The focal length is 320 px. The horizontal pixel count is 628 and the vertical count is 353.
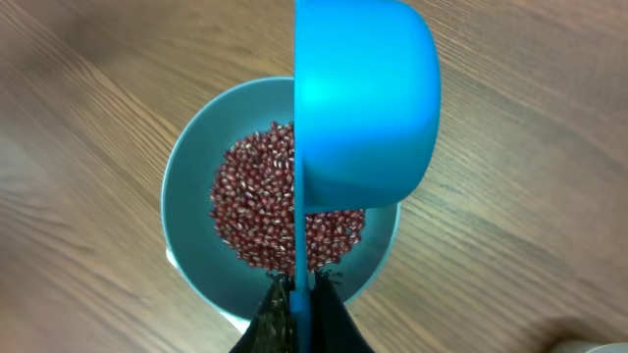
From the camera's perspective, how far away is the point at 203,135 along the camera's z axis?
24.5cm

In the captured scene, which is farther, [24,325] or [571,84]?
[24,325]

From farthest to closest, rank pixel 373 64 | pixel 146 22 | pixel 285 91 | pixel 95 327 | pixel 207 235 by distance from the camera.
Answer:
pixel 146 22 > pixel 95 327 > pixel 207 235 > pixel 285 91 > pixel 373 64

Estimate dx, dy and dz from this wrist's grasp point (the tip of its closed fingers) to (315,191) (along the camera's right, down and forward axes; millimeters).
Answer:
(2, -29, 8)

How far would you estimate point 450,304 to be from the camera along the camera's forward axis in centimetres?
27.8

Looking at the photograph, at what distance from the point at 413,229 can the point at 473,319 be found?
9.0 centimetres

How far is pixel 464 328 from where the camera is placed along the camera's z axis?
274 millimetres

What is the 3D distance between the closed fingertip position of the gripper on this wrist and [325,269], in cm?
16.7

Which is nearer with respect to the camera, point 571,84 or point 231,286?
point 231,286

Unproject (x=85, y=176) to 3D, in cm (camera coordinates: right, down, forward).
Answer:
(-26.0, 0.2, 36.3)

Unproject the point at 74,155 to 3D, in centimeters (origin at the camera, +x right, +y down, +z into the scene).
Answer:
(-27.8, -2.3, 36.9)

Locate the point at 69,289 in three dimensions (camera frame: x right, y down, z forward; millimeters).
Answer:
(-270, 128, 351)

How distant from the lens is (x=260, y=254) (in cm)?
26.0

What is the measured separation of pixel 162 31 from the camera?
36.6 cm

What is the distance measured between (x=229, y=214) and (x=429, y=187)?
180 mm

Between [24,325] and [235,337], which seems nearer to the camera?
[235,337]

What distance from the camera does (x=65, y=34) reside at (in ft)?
1.287

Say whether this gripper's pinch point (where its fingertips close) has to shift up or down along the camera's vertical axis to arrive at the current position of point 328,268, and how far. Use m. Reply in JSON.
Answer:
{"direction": "down", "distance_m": 0.040}

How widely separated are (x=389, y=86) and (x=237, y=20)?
1.032ft

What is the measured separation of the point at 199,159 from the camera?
252mm

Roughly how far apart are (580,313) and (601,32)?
24.5 centimetres

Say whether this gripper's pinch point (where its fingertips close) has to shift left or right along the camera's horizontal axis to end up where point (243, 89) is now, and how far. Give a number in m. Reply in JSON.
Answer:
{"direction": "left", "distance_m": 0.049}

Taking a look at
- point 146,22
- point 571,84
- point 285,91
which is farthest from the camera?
point 146,22

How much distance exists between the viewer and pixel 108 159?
360 millimetres

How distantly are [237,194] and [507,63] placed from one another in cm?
27.3

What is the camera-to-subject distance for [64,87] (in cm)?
38.3

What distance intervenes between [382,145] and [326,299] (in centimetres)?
4.7
